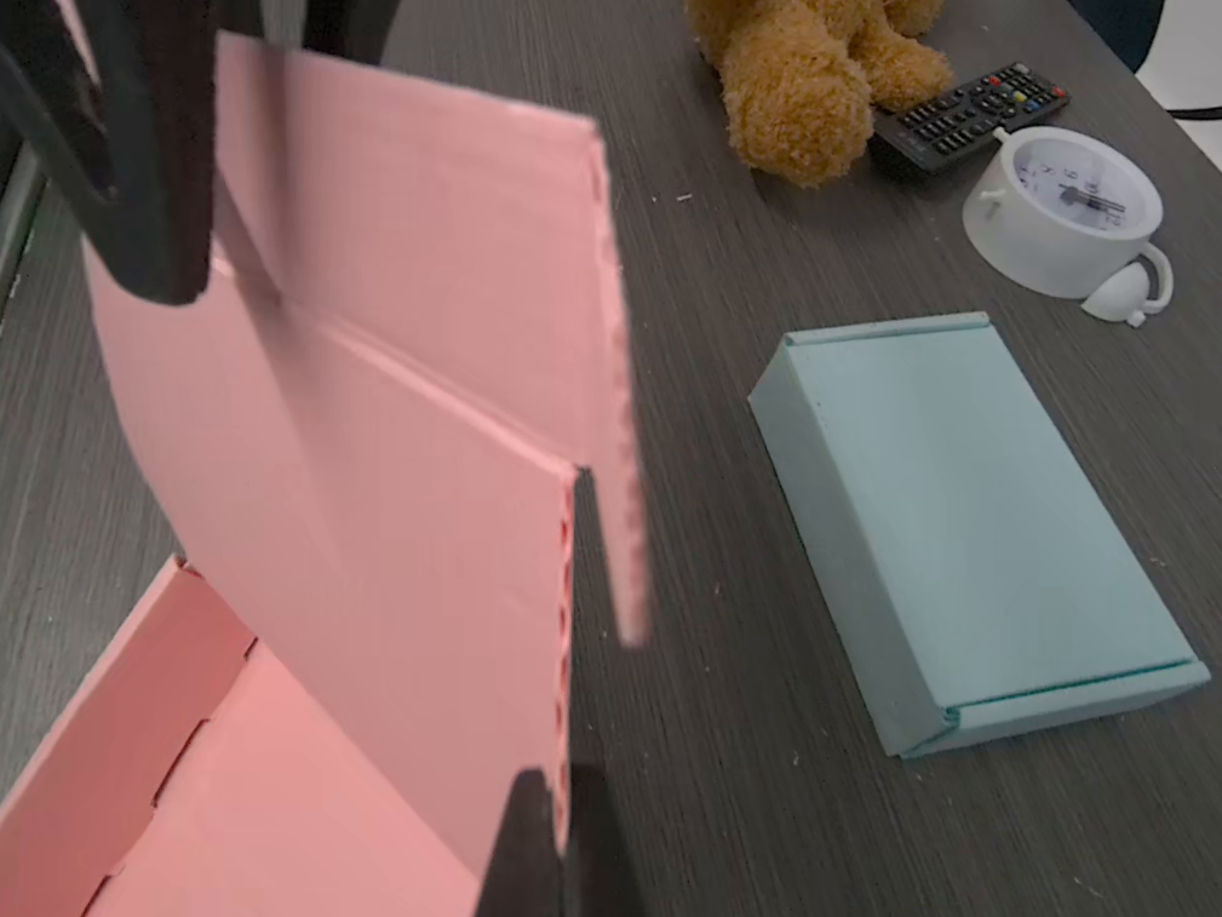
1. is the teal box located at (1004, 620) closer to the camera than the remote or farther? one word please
closer
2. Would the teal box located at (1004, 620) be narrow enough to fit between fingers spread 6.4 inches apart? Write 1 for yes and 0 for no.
1
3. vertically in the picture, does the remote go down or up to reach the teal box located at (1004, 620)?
down
